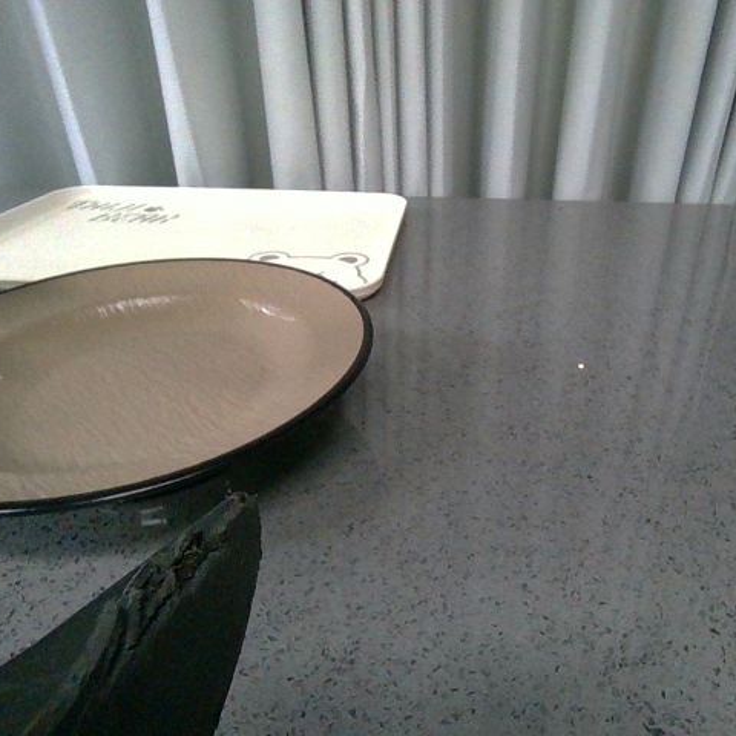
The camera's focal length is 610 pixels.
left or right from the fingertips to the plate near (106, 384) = left
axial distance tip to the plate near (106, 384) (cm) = 19.6
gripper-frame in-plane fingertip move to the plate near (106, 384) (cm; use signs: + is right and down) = (-18.4, 9.3)
